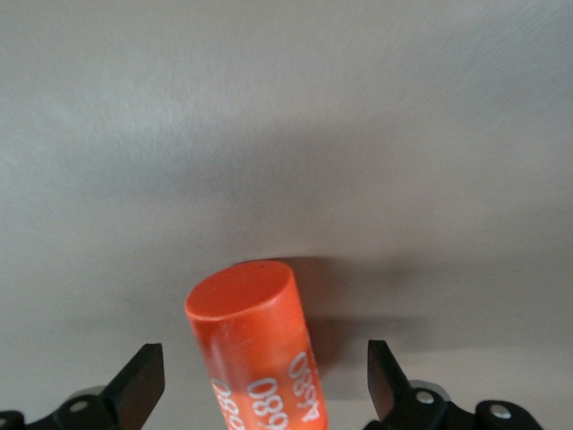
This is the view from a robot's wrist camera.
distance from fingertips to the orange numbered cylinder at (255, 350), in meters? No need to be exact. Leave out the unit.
0.04
